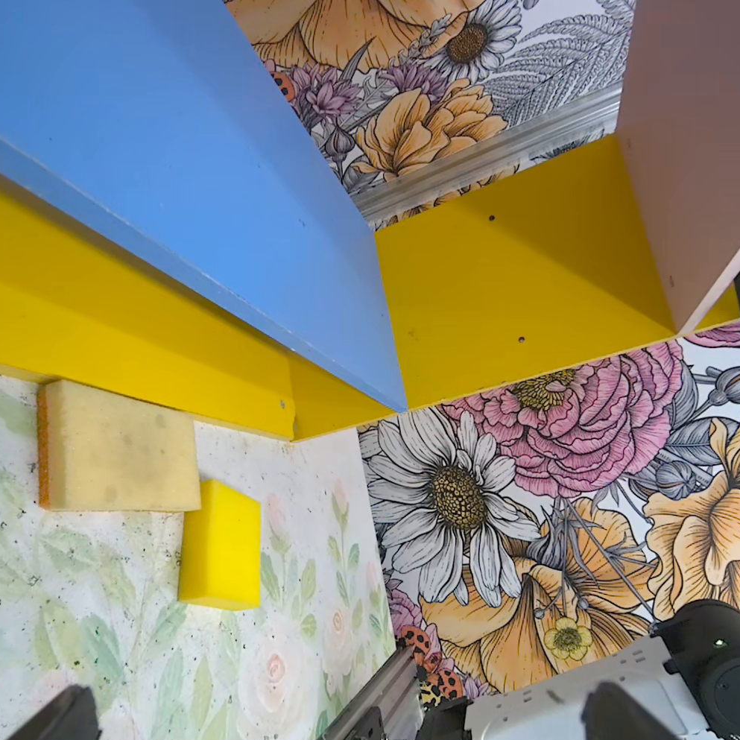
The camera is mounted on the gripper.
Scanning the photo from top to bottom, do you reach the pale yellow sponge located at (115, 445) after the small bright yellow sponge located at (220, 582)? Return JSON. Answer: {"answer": "no"}
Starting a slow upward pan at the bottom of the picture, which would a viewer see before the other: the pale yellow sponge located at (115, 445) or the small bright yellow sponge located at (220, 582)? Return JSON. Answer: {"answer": "the small bright yellow sponge"}
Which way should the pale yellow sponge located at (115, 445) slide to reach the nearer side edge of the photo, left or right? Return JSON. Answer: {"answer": "left"}
